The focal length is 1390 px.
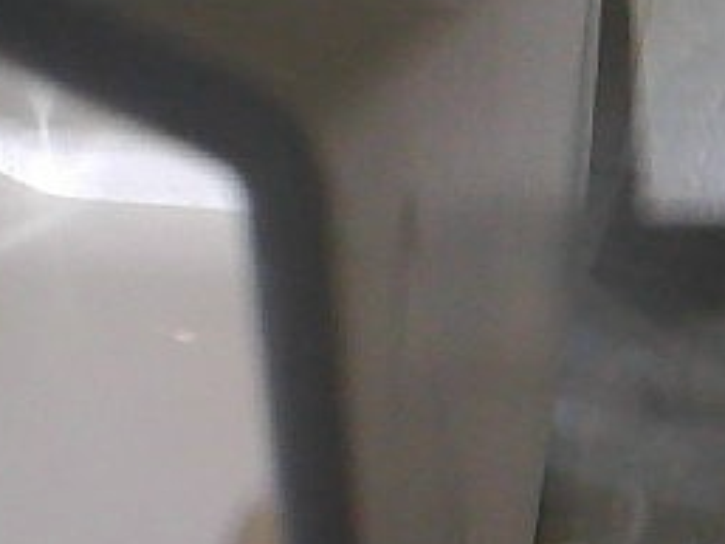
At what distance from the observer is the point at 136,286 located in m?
0.491

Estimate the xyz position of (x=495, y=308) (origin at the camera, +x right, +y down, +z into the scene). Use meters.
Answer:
(0.013, 0.004, 0.141)

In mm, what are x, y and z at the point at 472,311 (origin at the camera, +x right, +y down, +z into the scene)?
(10, 3, 122)

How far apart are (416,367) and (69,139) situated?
1.634 feet

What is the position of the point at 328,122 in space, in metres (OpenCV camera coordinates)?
(-0.002, -0.007, 0.068)

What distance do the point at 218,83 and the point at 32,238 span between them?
1.532 feet

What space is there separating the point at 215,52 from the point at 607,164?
734 millimetres

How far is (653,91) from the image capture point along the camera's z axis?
30.79 inches

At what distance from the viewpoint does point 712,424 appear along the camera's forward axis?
30.23 inches

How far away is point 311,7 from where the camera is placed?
0.286 ft

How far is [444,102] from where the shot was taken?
9.4 centimetres

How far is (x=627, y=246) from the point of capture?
786mm

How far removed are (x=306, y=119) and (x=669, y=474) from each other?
0.740 m

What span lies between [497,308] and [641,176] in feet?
2.159

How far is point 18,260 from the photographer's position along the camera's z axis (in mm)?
498

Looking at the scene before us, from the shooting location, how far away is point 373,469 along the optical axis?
0.079m

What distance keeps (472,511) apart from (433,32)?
0.204ft

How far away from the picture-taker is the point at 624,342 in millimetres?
785
